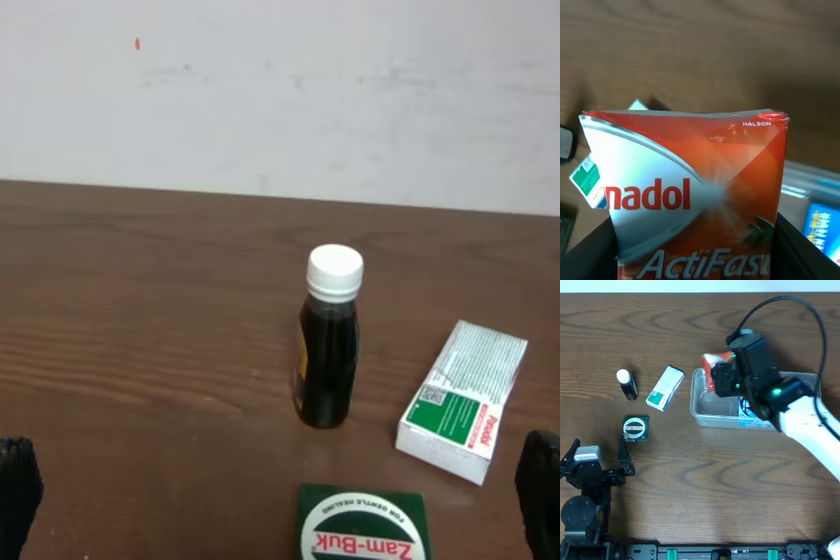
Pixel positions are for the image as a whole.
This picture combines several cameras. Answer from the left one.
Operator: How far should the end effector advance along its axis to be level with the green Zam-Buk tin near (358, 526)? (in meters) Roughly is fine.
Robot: 0.09 m
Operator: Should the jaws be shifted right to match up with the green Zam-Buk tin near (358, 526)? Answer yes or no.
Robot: yes
